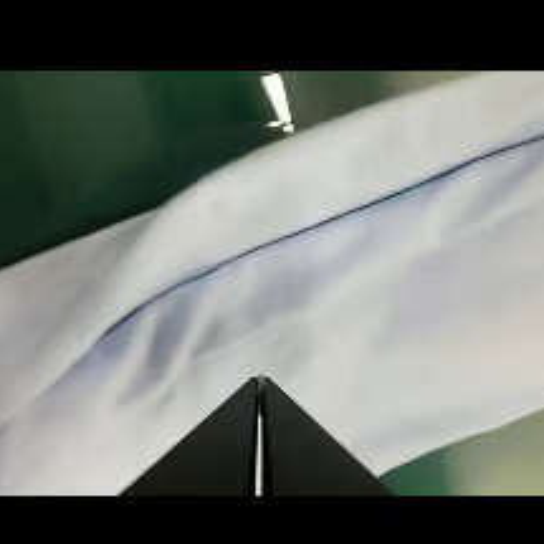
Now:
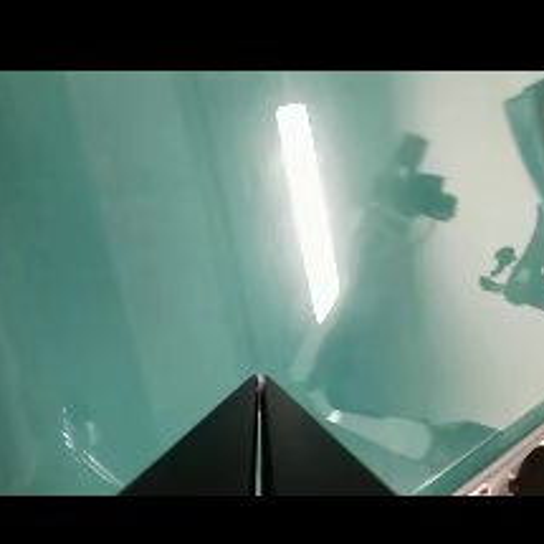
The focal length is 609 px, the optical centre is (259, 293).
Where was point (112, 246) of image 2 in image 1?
out of view
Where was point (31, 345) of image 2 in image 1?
out of view
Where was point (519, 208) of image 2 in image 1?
out of view
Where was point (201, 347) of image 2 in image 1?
out of view
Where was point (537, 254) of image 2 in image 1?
out of view
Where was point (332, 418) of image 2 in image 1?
out of view
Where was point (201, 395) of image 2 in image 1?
out of view
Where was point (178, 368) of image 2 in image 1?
out of view
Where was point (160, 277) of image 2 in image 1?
out of view
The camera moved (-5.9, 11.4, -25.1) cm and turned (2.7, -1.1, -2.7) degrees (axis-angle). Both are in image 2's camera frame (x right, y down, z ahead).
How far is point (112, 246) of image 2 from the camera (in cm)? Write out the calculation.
Same point in image 1: out of view, so can't triangulate
Depth by eye ≈ 41.6 cm
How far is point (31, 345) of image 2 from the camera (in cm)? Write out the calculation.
Same point in image 1: out of view, so can't triangulate
Depth by eye ≈ 39.2 cm
